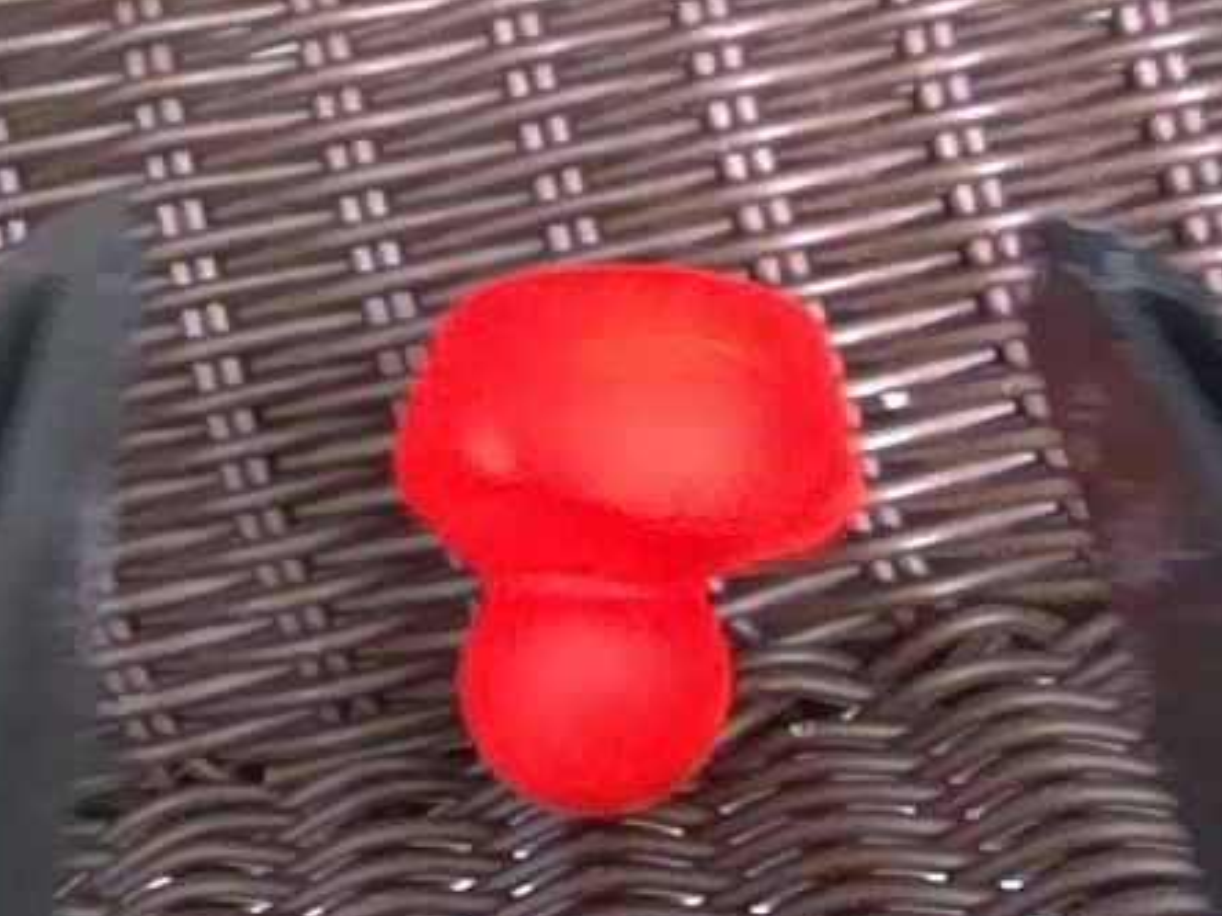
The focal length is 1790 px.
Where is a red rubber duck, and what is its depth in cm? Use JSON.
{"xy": [627, 409], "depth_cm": 16.6}
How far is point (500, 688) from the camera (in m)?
0.173
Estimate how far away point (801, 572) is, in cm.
19.6
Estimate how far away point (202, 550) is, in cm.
20.4
